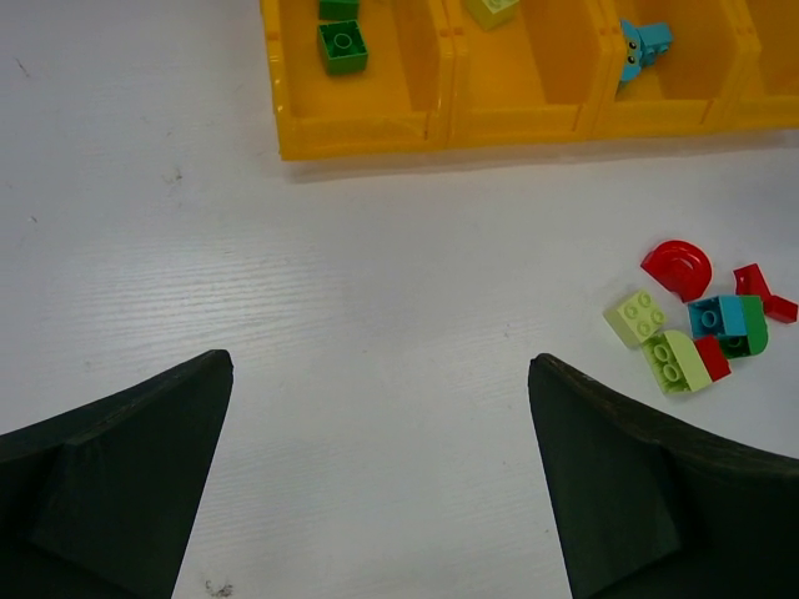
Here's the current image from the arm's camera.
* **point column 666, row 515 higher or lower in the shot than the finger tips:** lower
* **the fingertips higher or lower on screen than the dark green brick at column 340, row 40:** lower
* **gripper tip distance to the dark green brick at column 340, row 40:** 12 inches
